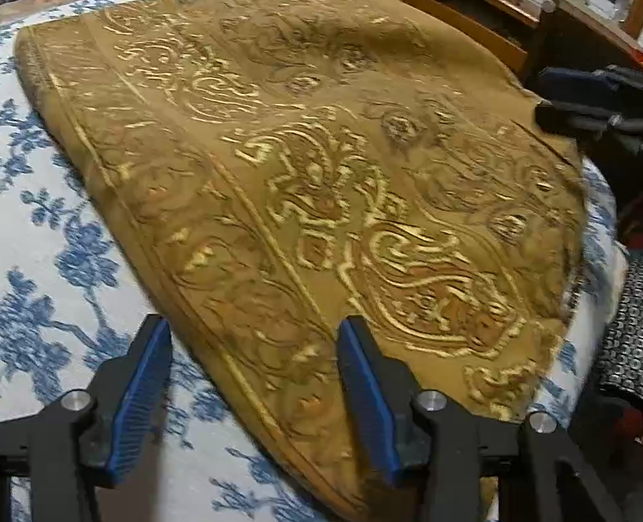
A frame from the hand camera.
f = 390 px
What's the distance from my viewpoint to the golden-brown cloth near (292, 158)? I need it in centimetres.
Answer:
Approx. 14.7 centimetres.
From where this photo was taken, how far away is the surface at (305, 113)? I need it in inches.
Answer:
Approx. 6.5 inches.
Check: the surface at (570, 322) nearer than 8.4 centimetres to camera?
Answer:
Nope.
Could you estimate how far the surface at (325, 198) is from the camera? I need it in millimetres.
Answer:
Approx. 147 millimetres.
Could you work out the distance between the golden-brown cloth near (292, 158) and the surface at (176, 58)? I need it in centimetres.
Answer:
Approx. 12.7 centimetres.
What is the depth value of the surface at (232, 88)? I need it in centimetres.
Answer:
Approx. 19.7 centimetres.
